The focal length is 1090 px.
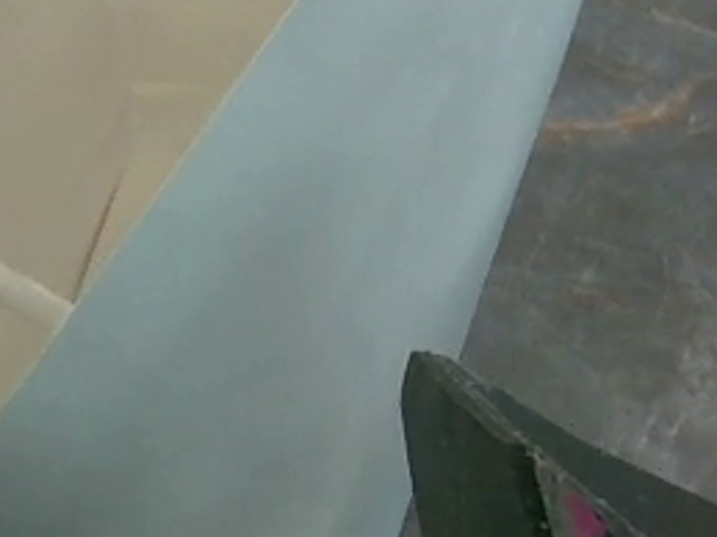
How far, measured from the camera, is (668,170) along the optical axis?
0.43 meters

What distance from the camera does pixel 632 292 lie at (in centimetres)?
41.2

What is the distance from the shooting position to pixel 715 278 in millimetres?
414

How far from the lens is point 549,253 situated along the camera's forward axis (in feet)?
1.37

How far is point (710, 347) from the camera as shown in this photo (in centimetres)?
40.4

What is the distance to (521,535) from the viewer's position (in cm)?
10.6

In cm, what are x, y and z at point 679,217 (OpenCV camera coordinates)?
(11.6, -1.9, 42.4)

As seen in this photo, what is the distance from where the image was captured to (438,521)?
5.32 inches

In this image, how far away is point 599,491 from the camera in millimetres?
100

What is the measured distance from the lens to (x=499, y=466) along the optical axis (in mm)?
112
